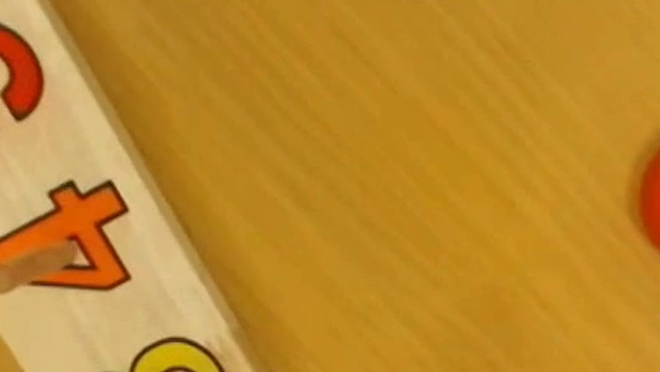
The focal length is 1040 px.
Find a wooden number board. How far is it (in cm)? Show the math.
Location: (132, 290)
Edge pixels: (4, 340), (179, 228)
Size in pixels = √((179 − 4)² + (340 − 228)²) = 208 px
Actual size ≈ 5.5 cm
Depth = focal length × actual size / size in pixels = 1040 × 5.5 / 208 = 27.5 cm
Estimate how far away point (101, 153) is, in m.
0.258
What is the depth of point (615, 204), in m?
0.274
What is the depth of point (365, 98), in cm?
26.6
